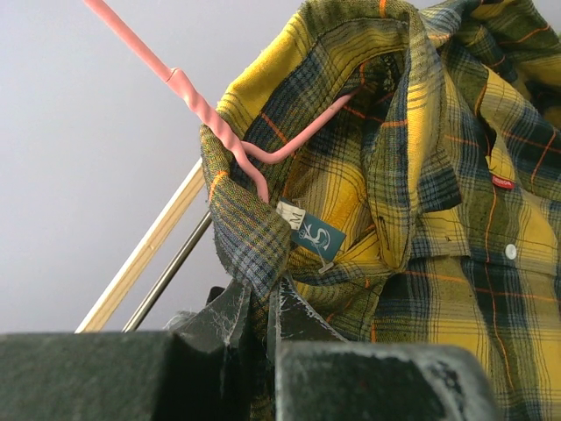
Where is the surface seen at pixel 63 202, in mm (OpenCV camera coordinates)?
(-354, -18, 539)

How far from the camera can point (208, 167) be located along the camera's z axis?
0.13 metres

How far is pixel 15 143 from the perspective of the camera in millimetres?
512

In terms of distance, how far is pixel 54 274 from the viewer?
1.778 feet

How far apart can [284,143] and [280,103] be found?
0.02m

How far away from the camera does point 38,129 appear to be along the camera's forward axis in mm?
518

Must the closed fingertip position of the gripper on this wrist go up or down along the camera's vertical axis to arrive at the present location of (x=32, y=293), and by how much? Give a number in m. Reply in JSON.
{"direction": "down", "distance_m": 0.102}

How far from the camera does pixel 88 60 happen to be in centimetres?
52.1

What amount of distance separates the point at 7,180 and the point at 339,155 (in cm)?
55.7

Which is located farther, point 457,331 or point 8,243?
point 8,243

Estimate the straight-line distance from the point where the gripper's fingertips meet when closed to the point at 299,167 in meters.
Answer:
0.07

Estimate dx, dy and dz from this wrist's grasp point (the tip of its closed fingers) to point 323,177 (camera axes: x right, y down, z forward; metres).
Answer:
(0.030, -0.045, 0.041)

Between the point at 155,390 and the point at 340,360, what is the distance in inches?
0.67

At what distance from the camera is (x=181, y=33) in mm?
551

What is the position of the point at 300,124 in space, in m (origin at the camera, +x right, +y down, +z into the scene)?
(0.007, -0.042, 0.163)

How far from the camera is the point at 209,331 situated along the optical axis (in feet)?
0.25

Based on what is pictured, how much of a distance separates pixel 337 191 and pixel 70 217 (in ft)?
1.70

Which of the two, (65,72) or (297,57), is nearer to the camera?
(297,57)

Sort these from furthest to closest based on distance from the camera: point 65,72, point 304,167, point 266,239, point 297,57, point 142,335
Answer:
1. point 65,72
2. point 304,167
3. point 297,57
4. point 266,239
5. point 142,335

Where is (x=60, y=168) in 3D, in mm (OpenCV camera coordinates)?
(-355, -70, 532)

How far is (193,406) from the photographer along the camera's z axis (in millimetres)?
43

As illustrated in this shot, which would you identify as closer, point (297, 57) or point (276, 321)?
point (276, 321)

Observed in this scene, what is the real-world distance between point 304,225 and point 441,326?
0.10 m

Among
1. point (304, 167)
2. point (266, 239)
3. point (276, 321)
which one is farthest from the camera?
point (304, 167)

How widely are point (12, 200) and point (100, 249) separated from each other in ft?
0.48

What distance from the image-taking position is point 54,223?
1.769ft

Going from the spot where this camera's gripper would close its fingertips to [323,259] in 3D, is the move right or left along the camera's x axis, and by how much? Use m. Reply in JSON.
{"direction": "right", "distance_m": 0.029}
